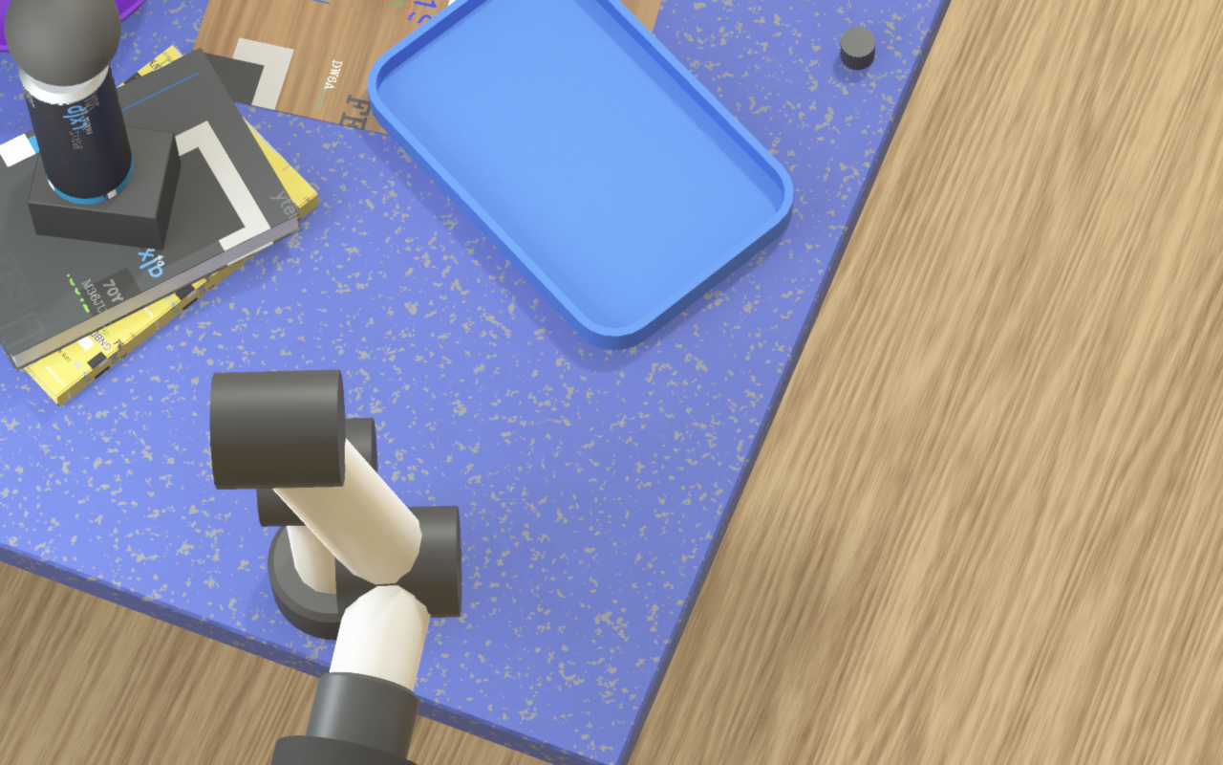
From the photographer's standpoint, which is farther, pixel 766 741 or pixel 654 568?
pixel 766 741

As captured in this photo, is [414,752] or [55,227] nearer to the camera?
[55,227]

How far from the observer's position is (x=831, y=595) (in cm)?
379.1

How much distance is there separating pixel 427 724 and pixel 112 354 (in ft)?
2.729

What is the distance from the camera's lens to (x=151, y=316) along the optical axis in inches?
117.92

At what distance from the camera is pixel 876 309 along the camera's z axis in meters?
3.896

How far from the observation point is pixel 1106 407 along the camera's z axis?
151.72 inches

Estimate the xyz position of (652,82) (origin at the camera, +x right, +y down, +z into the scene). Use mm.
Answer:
(25, -187, 3070)

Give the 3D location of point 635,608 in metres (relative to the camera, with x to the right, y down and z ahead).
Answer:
(0.014, 0.134, 2.921)

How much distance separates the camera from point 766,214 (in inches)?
119.23

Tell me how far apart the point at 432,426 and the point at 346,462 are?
42.5 cm

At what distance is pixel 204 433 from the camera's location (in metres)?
2.978

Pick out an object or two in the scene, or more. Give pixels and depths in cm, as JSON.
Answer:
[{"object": "book", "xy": [202, 230], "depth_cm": 299.6}, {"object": "ball", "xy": [62, 38], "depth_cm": 278.4}]

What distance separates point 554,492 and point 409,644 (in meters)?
0.339

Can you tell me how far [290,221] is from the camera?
9.859ft

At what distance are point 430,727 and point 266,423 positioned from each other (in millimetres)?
1273

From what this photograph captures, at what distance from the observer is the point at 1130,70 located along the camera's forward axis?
3.983 meters
